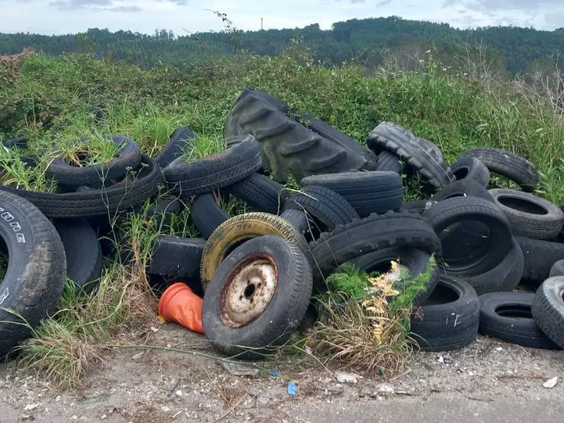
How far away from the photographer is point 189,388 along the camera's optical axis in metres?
3.99

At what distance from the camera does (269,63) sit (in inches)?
358

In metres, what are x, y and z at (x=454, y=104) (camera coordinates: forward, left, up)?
(8.82, -2.37, 1.48)

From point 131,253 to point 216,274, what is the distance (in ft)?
2.88

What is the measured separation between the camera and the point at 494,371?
4.24 m

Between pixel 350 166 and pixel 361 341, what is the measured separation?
273 cm

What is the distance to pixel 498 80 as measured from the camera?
972 cm

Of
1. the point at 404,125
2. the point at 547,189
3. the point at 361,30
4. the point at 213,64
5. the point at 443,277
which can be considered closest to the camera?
the point at 443,277

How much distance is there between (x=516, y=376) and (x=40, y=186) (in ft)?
13.5

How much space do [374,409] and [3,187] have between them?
3404 mm

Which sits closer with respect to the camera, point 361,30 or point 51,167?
point 51,167

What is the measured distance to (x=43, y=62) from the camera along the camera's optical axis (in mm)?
10977

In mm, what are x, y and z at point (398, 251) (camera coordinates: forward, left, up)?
(4792, -872, -298)

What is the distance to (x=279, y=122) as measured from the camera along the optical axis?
22.3ft

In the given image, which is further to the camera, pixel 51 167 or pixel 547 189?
pixel 547 189

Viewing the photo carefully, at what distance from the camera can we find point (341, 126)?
26.9 feet

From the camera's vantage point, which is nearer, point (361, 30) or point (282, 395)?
point (282, 395)

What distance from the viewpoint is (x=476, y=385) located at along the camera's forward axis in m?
4.04

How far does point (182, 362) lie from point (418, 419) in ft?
5.24

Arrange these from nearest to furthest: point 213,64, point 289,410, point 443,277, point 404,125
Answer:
point 289,410, point 443,277, point 404,125, point 213,64

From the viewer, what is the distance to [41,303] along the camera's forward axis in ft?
14.1

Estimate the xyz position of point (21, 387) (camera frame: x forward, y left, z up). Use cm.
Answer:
(403, 162, -110)

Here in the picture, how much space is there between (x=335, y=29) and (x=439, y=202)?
1504 centimetres
